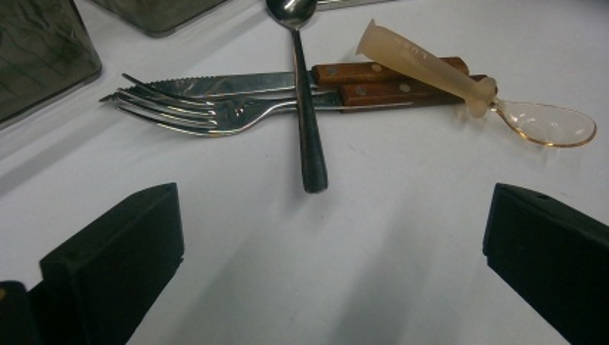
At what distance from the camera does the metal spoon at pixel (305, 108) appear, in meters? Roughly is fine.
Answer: 0.15 meters
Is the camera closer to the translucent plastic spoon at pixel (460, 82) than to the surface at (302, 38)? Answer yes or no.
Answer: yes
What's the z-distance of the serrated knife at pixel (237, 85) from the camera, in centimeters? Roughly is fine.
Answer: 16 centimeters
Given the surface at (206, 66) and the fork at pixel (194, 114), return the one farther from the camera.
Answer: the surface at (206, 66)
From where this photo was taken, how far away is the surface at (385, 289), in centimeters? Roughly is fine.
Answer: 12 centimeters
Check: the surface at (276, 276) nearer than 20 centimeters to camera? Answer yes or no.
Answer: yes
